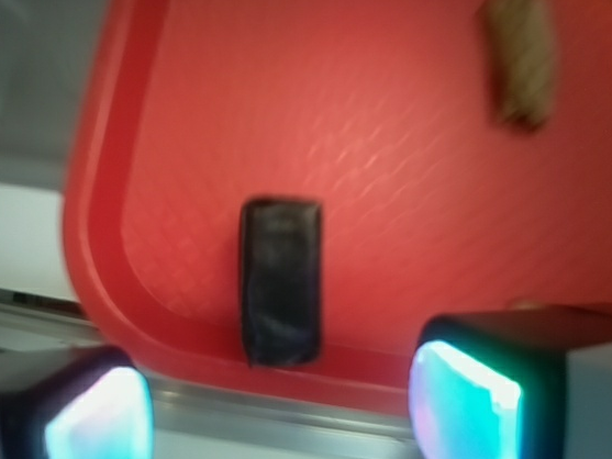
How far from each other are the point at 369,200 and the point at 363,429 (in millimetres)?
90

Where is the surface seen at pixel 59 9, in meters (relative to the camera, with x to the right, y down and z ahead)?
(-0.106, -0.096, 0.144)

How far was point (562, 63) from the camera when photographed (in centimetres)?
15.5

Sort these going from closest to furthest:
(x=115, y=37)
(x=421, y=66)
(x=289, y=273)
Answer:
(x=289, y=273) → (x=115, y=37) → (x=421, y=66)

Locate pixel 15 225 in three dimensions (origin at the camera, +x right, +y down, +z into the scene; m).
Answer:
(-0.119, -0.002, 0.137)

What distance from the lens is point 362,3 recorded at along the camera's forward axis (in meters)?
0.151

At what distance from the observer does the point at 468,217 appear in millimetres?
148

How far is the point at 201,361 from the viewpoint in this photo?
12.0cm

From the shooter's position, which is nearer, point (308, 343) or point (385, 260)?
point (308, 343)

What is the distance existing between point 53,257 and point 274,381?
101mm

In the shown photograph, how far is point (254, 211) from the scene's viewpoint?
0.099 metres

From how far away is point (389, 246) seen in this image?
0.474 ft

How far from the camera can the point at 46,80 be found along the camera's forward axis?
141 mm

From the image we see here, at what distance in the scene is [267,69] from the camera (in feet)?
0.480

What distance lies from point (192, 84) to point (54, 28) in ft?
0.225

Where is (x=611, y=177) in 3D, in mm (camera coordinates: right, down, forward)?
(134, -23, 154)

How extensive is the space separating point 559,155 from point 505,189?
0.098 ft

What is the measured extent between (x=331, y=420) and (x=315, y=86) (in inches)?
5.20

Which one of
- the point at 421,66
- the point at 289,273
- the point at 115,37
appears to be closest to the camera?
the point at 289,273

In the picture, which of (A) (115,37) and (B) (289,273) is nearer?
(B) (289,273)

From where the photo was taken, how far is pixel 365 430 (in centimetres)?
13.8

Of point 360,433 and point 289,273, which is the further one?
point 360,433

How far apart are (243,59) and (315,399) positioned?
133 millimetres
